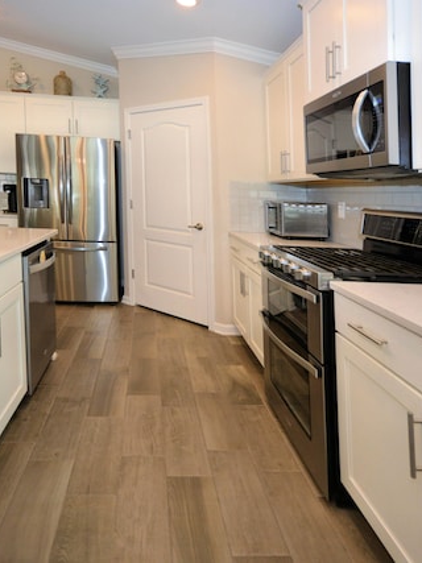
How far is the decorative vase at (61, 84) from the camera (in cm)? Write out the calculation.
Opposite edges: (62, 70), (62, 95)
Actual span ≈ 28.5 cm
Apparent span = 95 − 70 = 25 px
Focal length ≈ 470 px
Distance = focal length × actual span ÷ apparent span = 470 × 28.5 ÷ 25 = 535.8 cm
